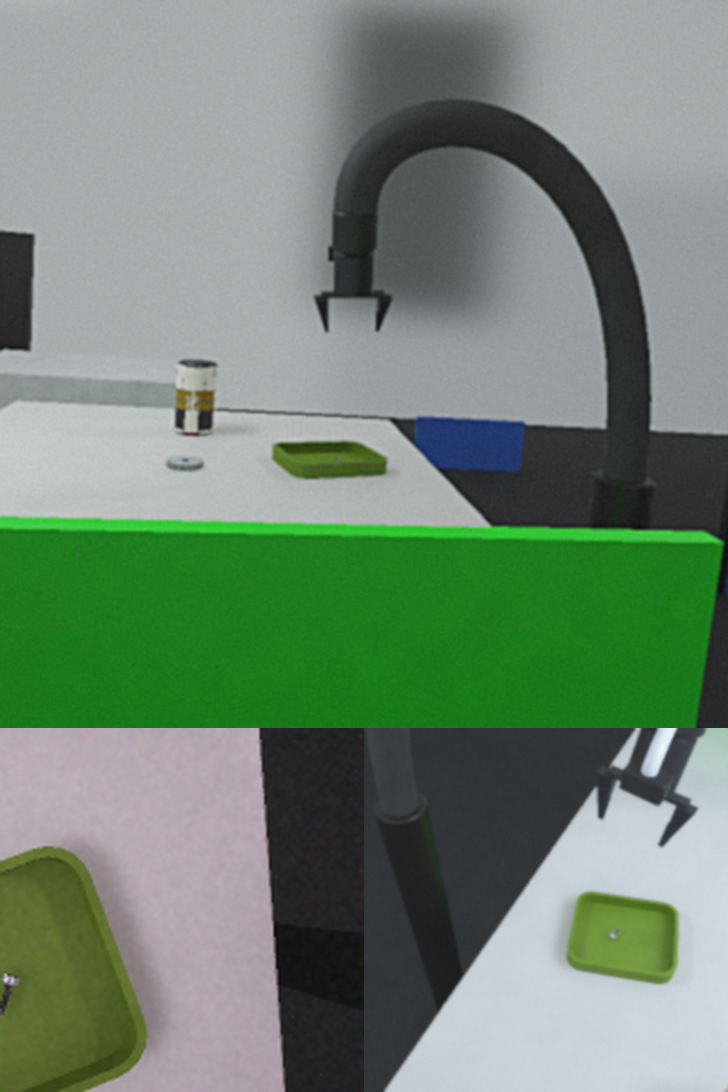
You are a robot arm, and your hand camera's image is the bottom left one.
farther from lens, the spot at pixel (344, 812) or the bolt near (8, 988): spot at pixel (344, 812)
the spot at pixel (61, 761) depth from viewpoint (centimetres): 30
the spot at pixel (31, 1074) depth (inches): 12
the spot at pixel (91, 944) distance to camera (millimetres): 304
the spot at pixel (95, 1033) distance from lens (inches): 12
